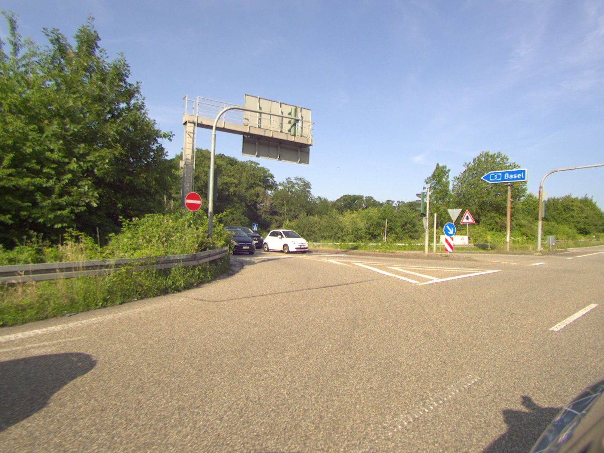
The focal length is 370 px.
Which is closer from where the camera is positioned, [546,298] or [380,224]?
[546,298]

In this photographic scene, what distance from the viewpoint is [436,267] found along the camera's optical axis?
48.8 feet

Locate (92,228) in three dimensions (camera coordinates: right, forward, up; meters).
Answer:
(-7.21, 12.38, -0.06)

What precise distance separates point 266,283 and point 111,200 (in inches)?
296

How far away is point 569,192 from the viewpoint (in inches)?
2682

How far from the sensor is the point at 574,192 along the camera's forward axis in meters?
68.2

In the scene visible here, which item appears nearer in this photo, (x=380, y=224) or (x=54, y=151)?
(x=54, y=151)

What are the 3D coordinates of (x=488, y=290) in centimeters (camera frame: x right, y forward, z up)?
(449, 945, -148)

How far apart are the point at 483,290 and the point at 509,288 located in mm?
1049

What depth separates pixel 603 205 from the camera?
75556mm

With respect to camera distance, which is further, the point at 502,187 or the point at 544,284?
the point at 502,187

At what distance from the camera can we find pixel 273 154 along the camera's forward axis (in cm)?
2291

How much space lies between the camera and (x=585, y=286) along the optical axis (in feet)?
33.9

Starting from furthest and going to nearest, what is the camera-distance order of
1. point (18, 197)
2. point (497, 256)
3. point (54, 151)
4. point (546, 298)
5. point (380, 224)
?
1. point (380, 224)
2. point (497, 256)
3. point (54, 151)
4. point (18, 197)
5. point (546, 298)

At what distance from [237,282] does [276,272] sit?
2626mm

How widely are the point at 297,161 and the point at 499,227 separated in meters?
31.8

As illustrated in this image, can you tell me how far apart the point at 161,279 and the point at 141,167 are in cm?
662

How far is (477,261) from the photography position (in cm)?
1814

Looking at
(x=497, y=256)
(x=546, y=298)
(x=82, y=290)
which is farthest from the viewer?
(x=497, y=256)

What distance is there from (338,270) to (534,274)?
21.0 feet

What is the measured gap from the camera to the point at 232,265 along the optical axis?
14.8 meters

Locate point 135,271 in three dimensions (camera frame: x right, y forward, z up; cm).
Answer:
(-393, 857, -102)

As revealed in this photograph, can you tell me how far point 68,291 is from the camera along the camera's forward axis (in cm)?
658
